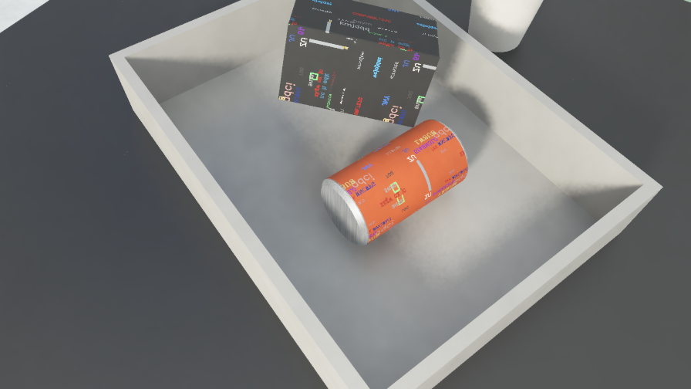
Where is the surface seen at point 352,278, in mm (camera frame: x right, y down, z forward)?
(6, 72, 458)

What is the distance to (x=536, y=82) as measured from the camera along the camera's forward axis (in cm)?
59.9

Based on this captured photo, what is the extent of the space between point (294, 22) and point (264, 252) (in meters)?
0.183

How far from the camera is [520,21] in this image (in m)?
0.583

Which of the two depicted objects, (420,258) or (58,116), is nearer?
(420,258)

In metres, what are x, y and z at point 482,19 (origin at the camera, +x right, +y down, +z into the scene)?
(0.153, -0.196, 0.595)

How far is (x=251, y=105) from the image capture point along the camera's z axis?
56.4 centimetres

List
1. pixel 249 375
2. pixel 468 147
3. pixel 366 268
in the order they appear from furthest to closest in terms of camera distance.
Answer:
pixel 468 147 > pixel 366 268 > pixel 249 375

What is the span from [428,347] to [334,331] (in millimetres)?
77

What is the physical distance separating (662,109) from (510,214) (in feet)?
0.778

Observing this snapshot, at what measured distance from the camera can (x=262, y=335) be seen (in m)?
0.431

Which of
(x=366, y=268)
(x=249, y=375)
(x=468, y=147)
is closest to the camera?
(x=249, y=375)

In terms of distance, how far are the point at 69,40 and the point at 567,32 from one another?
0.592m

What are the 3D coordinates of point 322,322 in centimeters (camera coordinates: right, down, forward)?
(-1.9, 10.5, 43.5)

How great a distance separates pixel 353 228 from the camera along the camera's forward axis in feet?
1.453

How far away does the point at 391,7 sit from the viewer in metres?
0.591

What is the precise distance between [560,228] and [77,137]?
48.1cm

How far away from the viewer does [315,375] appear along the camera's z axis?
1.360ft

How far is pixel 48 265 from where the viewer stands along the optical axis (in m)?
0.460

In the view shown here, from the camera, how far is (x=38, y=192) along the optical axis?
501 mm

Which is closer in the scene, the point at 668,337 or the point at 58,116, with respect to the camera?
the point at 668,337

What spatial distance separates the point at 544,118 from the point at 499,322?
0.208m
